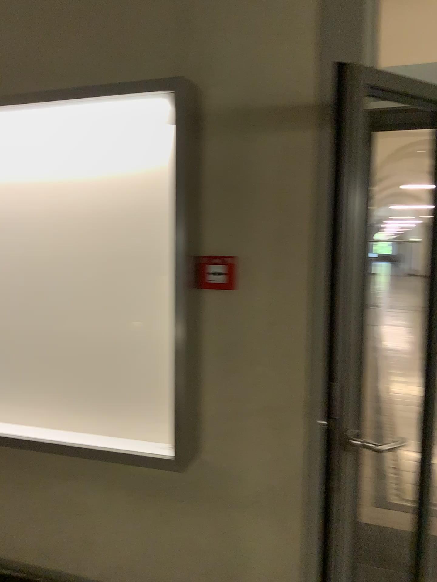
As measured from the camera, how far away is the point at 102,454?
200 cm

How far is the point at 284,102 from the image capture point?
1816 millimetres

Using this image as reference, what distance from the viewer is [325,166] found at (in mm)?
1774

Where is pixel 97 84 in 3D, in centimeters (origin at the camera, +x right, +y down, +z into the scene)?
(-51, -85, 205)

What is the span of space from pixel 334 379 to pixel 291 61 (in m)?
1.16

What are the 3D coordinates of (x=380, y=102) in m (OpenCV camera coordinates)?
(0.46, -0.52, 1.38)

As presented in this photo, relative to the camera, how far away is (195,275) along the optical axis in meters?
1.88

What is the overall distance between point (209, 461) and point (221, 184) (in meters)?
1.14

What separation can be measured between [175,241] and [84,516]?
4.43 feet

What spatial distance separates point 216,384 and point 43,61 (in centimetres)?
160

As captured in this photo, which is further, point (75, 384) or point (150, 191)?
point (75, 384)

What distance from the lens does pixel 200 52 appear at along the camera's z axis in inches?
75.0

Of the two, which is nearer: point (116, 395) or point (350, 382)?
point (350, 382)

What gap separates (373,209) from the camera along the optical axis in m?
2.01

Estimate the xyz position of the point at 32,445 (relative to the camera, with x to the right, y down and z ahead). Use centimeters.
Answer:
(-83, 72, 217)

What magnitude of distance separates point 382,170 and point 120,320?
1277 mm

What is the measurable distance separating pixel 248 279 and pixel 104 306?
25.2 inches

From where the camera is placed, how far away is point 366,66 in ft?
5.50

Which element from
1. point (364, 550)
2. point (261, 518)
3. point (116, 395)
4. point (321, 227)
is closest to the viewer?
point (321, 227)

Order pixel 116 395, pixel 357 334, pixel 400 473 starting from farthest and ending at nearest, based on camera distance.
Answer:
pixel 400 473 > pixel 116 395 > pixel 357 334

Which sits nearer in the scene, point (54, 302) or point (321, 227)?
point (321, 227)

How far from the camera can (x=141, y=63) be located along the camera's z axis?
1996 millimetres

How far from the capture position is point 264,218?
187 centimetres
